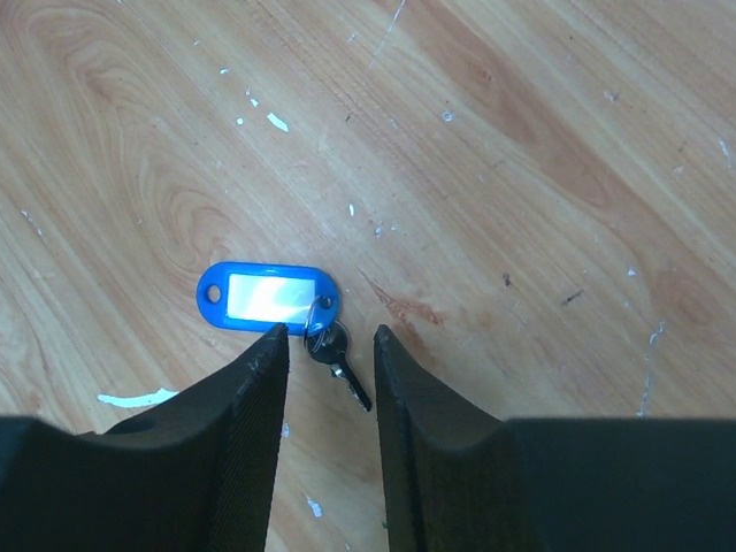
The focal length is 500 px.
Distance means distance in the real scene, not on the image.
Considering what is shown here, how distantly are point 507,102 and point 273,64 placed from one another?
0.075 m

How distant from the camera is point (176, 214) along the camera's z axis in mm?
166

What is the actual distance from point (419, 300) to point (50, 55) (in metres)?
0.161

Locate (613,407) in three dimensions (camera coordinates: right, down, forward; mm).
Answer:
(69, 37, 142)

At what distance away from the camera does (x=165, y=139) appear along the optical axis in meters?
0.167

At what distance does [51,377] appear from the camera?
177 millimetres

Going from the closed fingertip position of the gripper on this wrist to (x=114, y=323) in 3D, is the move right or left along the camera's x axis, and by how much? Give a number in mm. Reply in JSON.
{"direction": "left", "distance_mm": 78}

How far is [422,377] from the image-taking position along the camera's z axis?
0.102m

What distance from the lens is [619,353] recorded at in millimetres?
141

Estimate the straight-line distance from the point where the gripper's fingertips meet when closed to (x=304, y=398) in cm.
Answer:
2.5

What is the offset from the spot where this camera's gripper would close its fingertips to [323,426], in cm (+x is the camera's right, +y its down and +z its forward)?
(-0.3, 2.9, 0.9)

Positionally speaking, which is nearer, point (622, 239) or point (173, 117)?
point (622, 239)

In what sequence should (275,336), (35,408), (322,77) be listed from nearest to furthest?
(275,336) < (322,77) < (35,408)

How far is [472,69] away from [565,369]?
92 millimetres

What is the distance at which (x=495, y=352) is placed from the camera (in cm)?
14.7

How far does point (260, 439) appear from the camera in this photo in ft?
0.306

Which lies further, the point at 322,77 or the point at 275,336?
the point at 322,77

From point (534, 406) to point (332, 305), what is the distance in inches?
2.61

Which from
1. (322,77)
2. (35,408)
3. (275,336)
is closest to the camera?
(275,336)

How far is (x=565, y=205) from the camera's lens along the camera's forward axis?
143 mm

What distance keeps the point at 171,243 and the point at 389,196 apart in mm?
76

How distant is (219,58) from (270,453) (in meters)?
0.129

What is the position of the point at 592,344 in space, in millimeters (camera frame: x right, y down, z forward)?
(64, 19, 142)

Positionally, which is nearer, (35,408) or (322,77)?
(322,77)

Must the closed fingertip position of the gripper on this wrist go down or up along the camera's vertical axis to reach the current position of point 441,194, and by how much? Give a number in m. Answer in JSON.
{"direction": "up", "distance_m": 0.043}

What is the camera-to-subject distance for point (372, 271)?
154 millimetres

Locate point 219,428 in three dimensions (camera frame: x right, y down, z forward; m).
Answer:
(-0.023, 0.023, 0.074)
